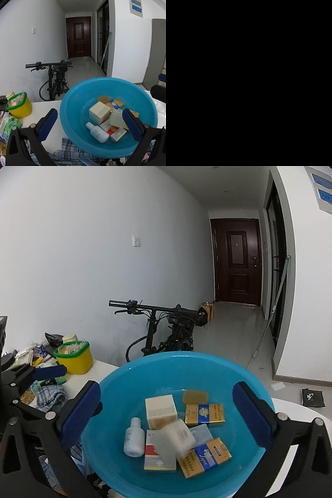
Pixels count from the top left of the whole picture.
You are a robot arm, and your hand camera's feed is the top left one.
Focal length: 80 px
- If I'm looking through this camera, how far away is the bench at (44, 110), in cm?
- That's 34.3 cm.
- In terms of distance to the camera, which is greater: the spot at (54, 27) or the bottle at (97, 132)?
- I'd go with the spot at (54, 27).
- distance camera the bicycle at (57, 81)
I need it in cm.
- 115.4 cm or so.
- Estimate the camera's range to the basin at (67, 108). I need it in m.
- The basin at (67, 108) sits about 0.240 m away.
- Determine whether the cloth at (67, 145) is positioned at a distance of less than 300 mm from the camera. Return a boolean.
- True
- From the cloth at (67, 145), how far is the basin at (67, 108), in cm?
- I get 13.4 cm.
